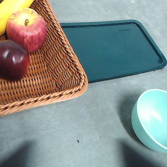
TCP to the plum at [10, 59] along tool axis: 22.5 cm.
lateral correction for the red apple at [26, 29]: Left.
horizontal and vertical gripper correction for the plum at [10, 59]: 10.1 cm left, then 0.0 cm up.
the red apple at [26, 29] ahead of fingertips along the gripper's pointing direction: 27.5 cm.
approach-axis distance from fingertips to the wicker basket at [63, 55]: 28.9 cm.
